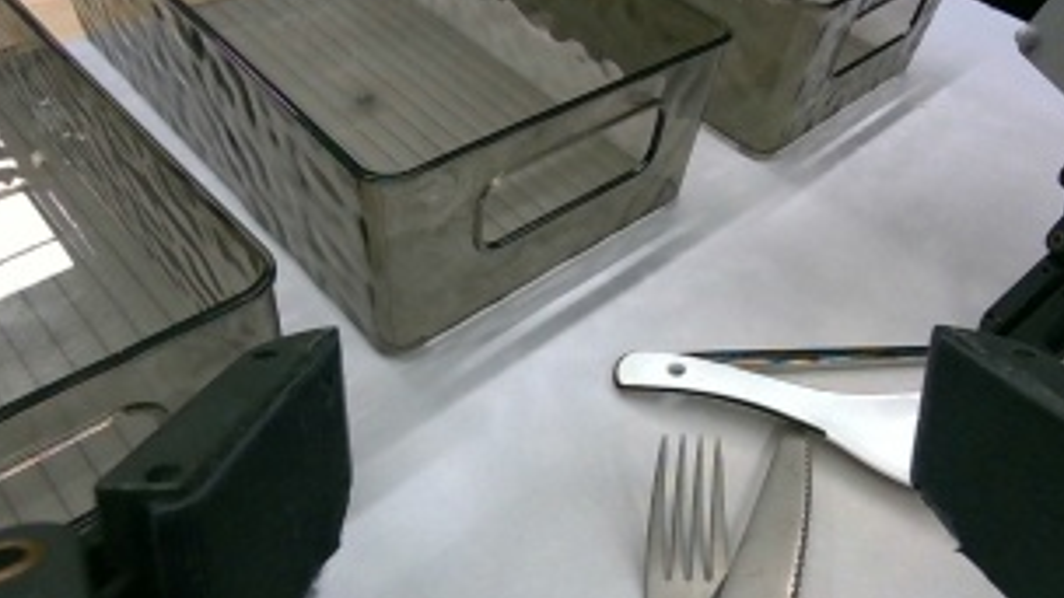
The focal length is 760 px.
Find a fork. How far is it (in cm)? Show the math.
Position in the image: (684, 533)
Endpoints: (645, 559), (726, 559)
Size in pixels = 726 - 645 = 81 px
Real size ≈ 2.4 cm
Distance = focal length × real size / size in pixels = 760 × 2.4 / 81 = 22.5 cm
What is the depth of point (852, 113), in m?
0.391
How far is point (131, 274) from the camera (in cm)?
25.7
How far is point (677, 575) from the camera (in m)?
0.215
